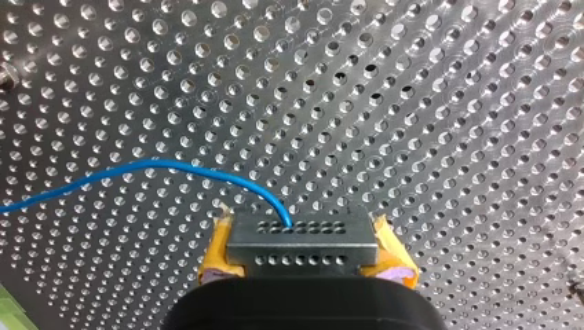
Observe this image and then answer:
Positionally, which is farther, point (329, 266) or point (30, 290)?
point (30, 290)

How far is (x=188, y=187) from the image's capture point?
1.104ft

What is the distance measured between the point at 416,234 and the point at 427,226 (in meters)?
0.01

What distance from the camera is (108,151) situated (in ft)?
1.04

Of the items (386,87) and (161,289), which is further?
(161,289)

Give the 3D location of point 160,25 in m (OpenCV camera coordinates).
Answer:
(-0.083, -0.094, 0.258)

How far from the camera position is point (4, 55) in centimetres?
27.9

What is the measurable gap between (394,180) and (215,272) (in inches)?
8.71

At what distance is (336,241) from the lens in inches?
4.48

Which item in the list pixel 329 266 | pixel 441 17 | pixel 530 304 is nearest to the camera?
pixel 329 266

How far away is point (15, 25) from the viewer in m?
0.27

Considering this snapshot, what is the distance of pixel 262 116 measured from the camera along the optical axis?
0.29m

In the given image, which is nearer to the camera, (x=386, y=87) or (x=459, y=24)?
(x=459, y=24)

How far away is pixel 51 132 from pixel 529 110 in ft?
1.11

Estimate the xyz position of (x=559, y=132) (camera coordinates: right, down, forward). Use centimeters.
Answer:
(17.7, -2.9, 27.7)

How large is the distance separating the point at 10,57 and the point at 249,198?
19.3 centimetres

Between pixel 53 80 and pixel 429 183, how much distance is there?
0.28 meters

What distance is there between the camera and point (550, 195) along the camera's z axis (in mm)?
312

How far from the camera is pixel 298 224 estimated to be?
0.406ft

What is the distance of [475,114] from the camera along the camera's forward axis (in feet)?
0.90

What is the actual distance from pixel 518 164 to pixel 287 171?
165mm

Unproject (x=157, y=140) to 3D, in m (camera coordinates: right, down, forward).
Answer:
(-0.101, -0.027, 0.308)

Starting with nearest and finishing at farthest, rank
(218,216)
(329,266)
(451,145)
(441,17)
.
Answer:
(329,266)
(441,17)
(451,145)
(218,216)
